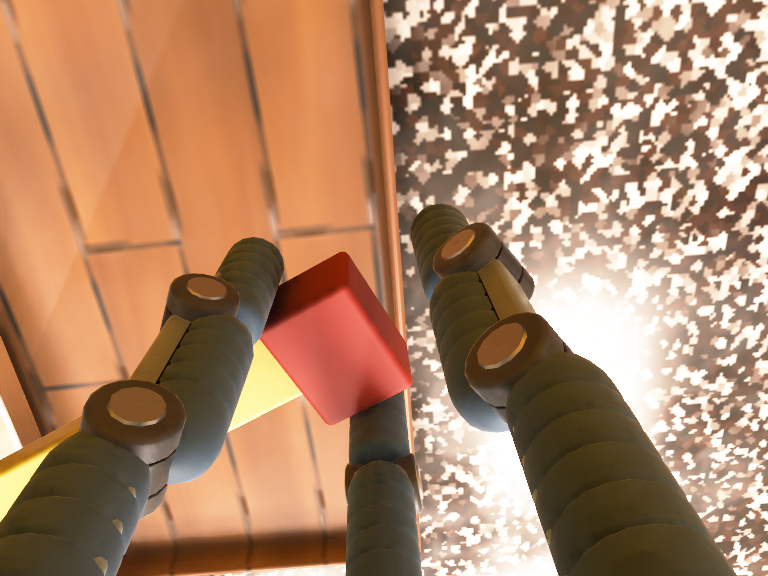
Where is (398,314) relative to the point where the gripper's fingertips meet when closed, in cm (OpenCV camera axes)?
(1.3, 0.4, 9.0)

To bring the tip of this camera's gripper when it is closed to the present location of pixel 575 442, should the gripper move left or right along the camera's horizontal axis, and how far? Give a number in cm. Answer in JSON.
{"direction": "right", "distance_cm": 2.9}

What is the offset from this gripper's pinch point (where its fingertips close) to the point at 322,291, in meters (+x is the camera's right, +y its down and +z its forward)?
(-0.008, -0.006, -0.015)

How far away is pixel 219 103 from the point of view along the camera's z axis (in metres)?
0.232

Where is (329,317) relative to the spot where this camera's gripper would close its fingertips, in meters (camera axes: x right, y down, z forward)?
(-0.006, 0.000, -0.014)

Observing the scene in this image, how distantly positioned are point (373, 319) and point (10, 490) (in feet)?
0.411

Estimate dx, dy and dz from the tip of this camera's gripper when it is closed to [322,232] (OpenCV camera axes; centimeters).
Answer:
(-1.8, -3.0, 8.9)

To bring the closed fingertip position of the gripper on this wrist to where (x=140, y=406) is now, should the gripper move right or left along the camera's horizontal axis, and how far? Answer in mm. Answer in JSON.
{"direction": "left", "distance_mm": 30}

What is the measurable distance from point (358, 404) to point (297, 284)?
0.036m

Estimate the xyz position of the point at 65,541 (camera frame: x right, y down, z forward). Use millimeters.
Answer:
(-38, 30, 74)

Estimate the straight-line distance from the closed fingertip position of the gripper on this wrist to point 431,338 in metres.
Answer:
0.121

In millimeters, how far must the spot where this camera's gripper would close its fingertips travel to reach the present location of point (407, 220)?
99

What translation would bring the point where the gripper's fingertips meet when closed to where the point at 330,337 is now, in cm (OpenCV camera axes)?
(-0.6, 0.5, -1.1)

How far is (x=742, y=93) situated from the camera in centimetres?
23.8

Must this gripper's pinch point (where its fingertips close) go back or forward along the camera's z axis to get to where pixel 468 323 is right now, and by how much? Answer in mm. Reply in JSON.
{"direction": "back", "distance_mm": 60}

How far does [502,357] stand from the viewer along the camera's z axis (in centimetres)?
8.9

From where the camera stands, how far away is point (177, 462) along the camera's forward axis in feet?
0.324

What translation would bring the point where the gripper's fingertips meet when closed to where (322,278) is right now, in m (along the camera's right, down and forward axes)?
(-0.008, -0.010, -0.008)

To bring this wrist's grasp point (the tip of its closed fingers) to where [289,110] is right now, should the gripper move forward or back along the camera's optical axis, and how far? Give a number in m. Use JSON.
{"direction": "forward", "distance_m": 0.067}

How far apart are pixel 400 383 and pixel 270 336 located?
3.6 centimetres
